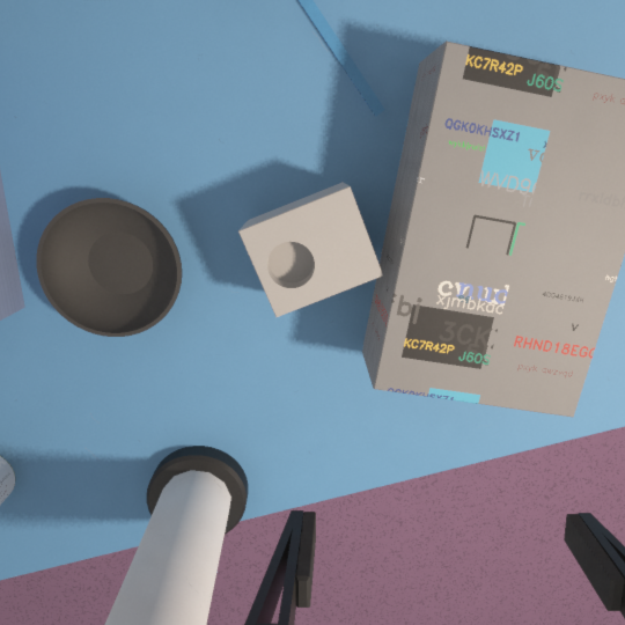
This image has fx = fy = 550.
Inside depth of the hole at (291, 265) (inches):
0.7
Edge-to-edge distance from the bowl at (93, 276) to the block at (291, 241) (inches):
2.2
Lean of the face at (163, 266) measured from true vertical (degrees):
58
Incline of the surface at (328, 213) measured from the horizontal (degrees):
0
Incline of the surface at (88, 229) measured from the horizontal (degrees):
30
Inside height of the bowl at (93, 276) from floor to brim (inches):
1.1
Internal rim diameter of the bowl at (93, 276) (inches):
4.1
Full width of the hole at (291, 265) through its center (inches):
1.3
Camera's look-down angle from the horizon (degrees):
74
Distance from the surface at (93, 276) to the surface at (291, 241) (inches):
7.2
